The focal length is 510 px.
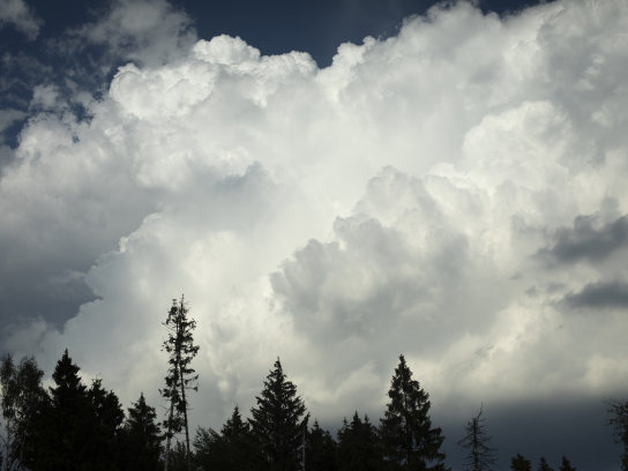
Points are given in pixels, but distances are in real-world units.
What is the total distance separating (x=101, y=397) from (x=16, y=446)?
10773 mm

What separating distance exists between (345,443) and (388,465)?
14.7 meters

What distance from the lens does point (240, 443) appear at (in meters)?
57.8

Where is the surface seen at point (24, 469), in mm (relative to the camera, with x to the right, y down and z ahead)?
(-27005, 21811, 46865)

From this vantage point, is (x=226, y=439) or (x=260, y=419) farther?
(x=226, y=439)

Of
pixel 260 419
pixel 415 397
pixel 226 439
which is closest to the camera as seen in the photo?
pixel 415 397

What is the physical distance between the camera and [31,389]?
50.7 m

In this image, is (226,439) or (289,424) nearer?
(289,424)

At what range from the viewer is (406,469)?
4174cm

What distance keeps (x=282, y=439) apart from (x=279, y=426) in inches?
49.7

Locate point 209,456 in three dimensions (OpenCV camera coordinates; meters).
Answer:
(-12.84, 27.15, 62.00)

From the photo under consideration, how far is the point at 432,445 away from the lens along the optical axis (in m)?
42.5

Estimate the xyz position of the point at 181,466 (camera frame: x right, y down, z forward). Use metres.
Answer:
(-16.30, 28.53, 62.17)

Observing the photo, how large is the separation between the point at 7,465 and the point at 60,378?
607 inches

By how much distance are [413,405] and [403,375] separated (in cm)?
269

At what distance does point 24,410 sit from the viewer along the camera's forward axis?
164 ft

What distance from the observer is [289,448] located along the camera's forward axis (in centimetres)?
5195

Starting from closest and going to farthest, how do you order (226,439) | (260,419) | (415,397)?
(415,397)
(260,419)
(226,439)

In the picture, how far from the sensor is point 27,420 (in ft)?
164

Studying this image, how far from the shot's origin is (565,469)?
5863 centimetres

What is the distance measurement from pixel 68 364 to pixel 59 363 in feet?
2.24

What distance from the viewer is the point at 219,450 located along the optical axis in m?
61.2
